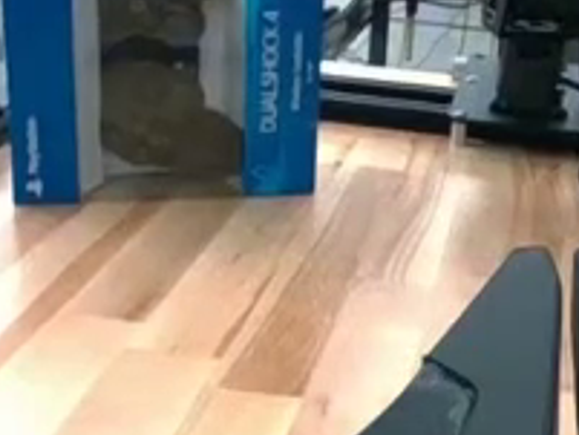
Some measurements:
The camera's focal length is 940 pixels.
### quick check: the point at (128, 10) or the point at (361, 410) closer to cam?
point at (361, 410)

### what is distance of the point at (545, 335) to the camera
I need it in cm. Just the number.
8.0

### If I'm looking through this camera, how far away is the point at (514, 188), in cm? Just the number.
62.9

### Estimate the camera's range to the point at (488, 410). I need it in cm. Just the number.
6.8

